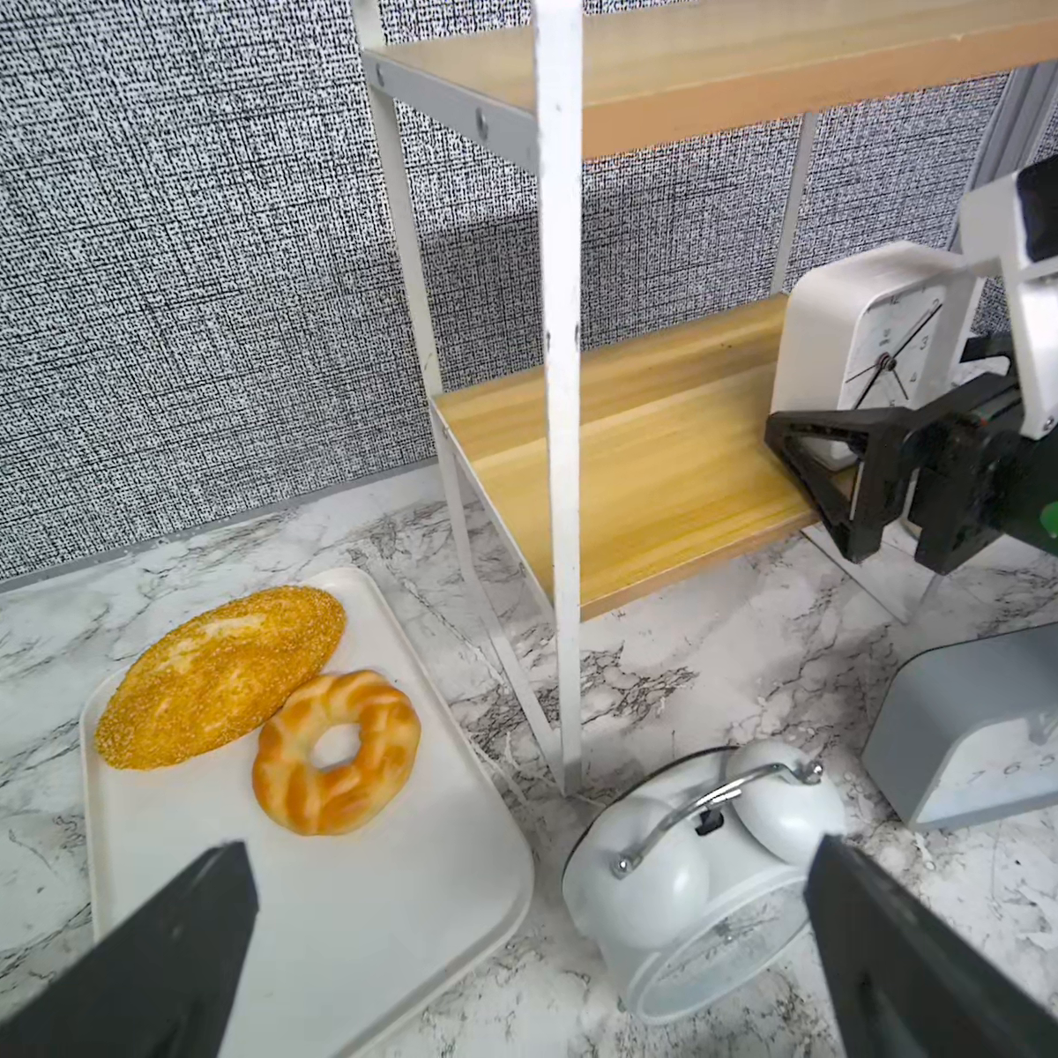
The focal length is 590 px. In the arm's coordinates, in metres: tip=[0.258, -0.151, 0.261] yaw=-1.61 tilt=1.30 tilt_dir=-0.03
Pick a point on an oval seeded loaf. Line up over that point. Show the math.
Oval seeded loaf: pixel (219, 679)
Going straight down, the gripper lands: below the image
Gap right in the image: about -0.204 m
Gap up in the image: about 0.186 m
Image right, in the arm's axes = (cos(yaw), sin(yaw)) = (cos(-1.61), sin(-1.61)) = (-0.039, -0.999)
Image up, in the arm's axes = (-sin(yaw), cos(yaw)) = (0.999, -0.039)
Move = gap right * image right + gap up * image up = -0.204 * (-0.039, -0.999) + 0.186 * (0.999, -0.039) = (0.194, 0.197) m
Target = tip + move = (0.258, -0.151) + (0.194, 0.197) = (0.452, 0.046) m
Length of the move = sqrt(0.194^2 + 0.197^2) = 0.276 m
Lined up before moving (within 0.02 m)? 0.276 >= 0.02, so no
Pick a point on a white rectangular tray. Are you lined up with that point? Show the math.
White rectangular tray: pixel (388, 918)
Going straight down, the gripper lands: below the image
Gap right in the image: about -0.085 m
Gap up in the image: about 0.070 m
Image right, in the arm's axes = (cos(yaw), sin(yaw)) = (cos(-1.61), sin(-1.61)) = (-0.039, -0.999)
Image up, in the arm's axes = (-sin(yaw), cos(yaw)) = (0.999, -0.039)
Move = gap right * image right + gap up * image up = -0.085 * (-0.039, -0.999) + 0.070 * (0.999, -0.039) = (0.073, 0.082) m
Target = tip + move = (0.258, -0.151) + (0.073, 0.082) = (0.331, -0.069) m
Length of the move = sqrt(0.073^2 + 0.082^2) = 0.110 m
Lined up (within 0.02 m)? 0.110 >= 0.02, so no
